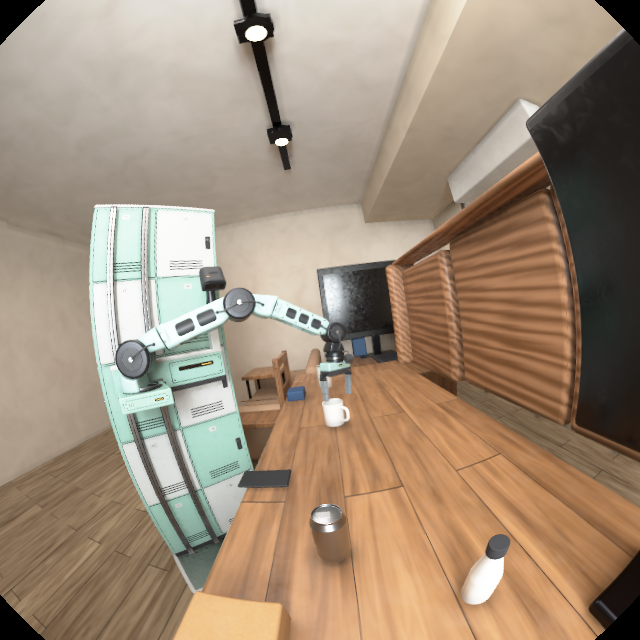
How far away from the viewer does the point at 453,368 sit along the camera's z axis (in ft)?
3.958

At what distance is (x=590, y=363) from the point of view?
186 millimetres

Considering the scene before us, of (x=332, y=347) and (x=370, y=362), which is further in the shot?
(x=370, y=362)

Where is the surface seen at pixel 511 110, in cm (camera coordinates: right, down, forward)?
(128.9, -141.0, 93.2)

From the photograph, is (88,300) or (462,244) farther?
(88,300)

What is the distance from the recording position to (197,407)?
2.975 feet

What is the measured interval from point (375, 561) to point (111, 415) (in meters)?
0.933

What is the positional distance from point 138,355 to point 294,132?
2002mm

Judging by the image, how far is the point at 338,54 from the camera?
91.6 cm

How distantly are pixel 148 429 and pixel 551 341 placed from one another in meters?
1.427

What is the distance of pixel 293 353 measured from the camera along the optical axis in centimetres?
340.2

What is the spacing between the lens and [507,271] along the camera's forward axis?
743mm

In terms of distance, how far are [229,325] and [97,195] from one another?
2.419 m

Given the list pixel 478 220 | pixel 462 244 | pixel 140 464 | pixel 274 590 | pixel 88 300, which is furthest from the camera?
pixel 88 300

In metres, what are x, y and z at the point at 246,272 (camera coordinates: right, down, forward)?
(-1.022, -0.661, 3.394)

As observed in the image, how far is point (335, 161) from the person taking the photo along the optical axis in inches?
87.68

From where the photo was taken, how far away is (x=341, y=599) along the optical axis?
0.211m

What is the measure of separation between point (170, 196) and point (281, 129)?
1512 mm

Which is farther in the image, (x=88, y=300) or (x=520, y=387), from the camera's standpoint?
(x=88, y=300)

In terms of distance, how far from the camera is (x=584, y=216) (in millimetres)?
165

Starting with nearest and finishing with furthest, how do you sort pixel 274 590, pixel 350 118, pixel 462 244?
pixel 274 590 < pixel 462 244 < pixel 350 118

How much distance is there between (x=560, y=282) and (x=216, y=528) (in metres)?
1.643

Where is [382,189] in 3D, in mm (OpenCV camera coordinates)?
(648, -1353, 2343)
